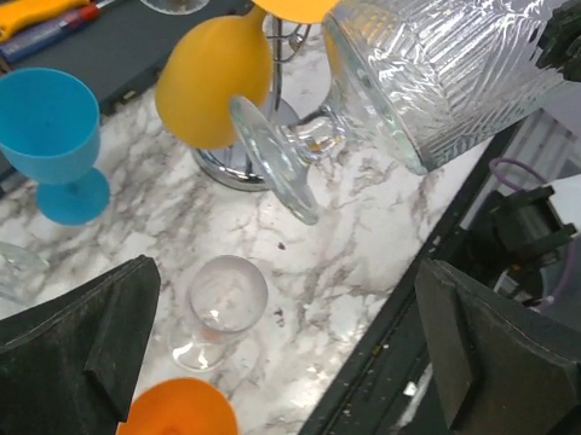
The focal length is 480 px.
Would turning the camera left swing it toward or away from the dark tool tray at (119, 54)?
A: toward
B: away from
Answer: A: toward
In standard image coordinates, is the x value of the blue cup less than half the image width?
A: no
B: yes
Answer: B: yes
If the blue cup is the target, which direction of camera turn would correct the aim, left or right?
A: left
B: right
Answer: A: left
